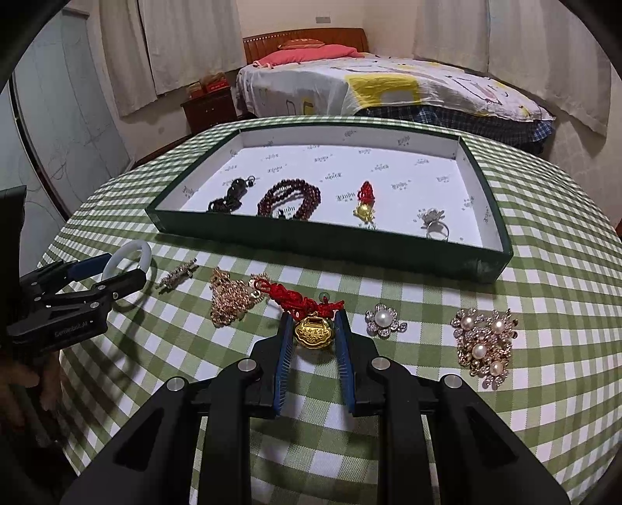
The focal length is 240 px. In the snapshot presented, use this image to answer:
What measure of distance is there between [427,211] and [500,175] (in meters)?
0.172

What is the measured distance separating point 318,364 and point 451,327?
0.086 metres

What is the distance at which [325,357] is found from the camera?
131mm

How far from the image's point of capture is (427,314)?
139mm

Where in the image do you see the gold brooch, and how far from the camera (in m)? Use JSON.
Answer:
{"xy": [229, 297], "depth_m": 0.159}

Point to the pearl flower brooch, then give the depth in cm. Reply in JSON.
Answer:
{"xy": [384, 320], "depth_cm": 13.5}

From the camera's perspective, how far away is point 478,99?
1.787 ft

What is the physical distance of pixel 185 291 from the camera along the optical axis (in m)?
0.174

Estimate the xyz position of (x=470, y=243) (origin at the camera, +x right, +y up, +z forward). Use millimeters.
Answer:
(131, 14, 168)

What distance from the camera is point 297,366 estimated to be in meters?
0.129

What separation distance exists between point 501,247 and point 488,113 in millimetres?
851

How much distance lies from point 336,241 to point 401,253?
44mm

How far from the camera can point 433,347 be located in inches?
4.89

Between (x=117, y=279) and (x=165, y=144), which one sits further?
(x=165, y=144)

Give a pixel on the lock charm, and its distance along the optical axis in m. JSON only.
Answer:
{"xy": [313, 330], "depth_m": 0.120}

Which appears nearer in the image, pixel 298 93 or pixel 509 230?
pixel 509 230

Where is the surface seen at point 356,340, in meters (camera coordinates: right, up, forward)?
(0.017, -0.033, 0.093)

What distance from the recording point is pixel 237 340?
14.4 cm

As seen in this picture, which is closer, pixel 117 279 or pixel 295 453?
pixel 295 453

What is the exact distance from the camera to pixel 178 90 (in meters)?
1.597
